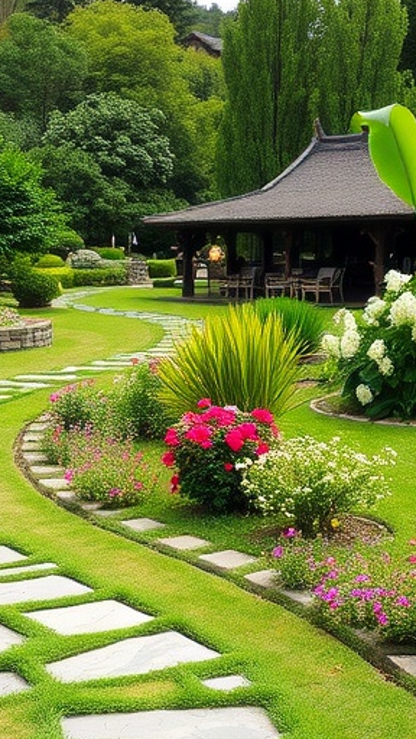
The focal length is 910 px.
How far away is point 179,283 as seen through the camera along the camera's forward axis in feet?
106

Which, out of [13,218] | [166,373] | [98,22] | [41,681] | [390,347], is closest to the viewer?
[41,681]

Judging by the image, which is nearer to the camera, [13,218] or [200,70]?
[13,218]

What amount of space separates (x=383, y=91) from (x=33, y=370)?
1838cm

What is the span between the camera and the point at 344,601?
4.03 m

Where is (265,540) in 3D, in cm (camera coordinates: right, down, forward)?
(33, 101, 528)

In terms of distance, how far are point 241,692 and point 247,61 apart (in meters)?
25.5

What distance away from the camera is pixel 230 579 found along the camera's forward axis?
185 inches

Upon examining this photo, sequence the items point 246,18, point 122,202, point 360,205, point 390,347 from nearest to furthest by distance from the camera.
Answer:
point 390,347, point 360,205, point 246,18, point 122,202

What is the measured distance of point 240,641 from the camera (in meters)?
3.85

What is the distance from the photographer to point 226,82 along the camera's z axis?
27.2 metres

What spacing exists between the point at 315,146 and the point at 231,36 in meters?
4.09

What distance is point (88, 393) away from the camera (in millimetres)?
8201

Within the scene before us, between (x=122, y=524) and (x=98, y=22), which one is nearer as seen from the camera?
(x=122, y=524)

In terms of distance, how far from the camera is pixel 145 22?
4541 cm

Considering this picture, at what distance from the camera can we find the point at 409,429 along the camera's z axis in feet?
27.3

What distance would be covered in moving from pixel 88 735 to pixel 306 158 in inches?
951

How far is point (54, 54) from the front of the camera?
1609 inches

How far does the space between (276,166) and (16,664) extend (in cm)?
2508

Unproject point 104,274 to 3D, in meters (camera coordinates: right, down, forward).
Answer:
(-3.58, -3.26, 31.77)

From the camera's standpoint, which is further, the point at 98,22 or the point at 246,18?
the point at 98,22

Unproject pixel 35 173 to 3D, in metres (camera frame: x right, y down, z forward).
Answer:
(-3.50, -3.95, 18.71)

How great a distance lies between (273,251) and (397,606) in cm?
2414
